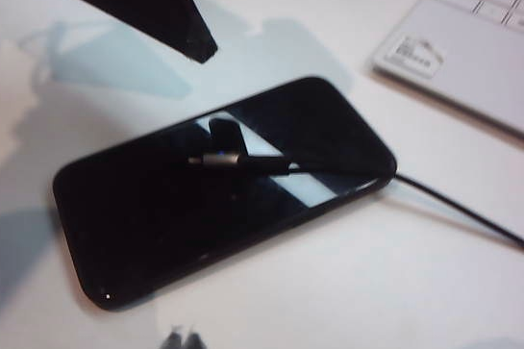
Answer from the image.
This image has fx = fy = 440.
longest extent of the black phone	162 millimeters
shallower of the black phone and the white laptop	The black phone
